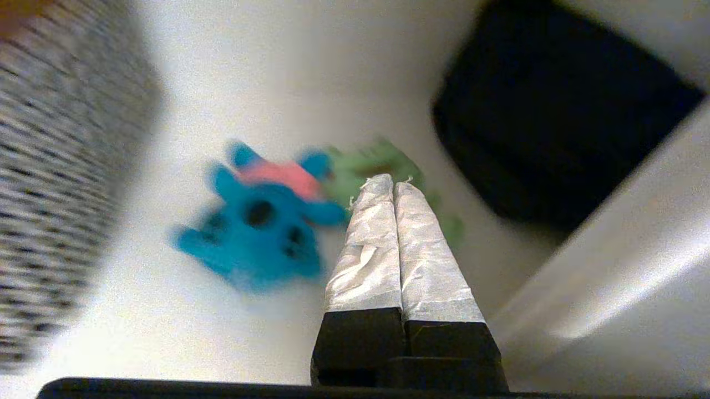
Query: How far do you reckon the green plush toy at pixel (x=371, y=163) is from the big black bag at pixel (x=554, y=127)?
Result: Around 26.5 cm
Query: How far do you reckon the surface at (x=263, y=338) is from the surface at (x=554, y=126)?
Result: Around 46.4 cm
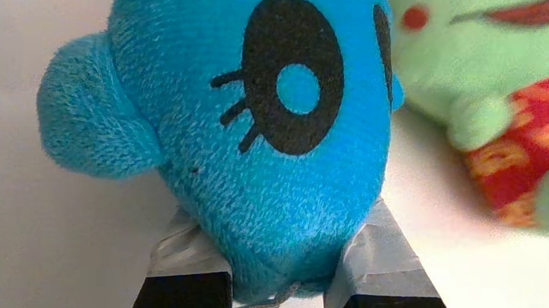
Query: How far do you reckon the surface at (x=401, y=147) is from the surface at (x=419, y=51)?
Result: Around 5.5 cm
Query: How far do you reckon the surface at (x=479, y=159) is from the surface at (x=414, y=18)?
Result: Around 8.7 cm
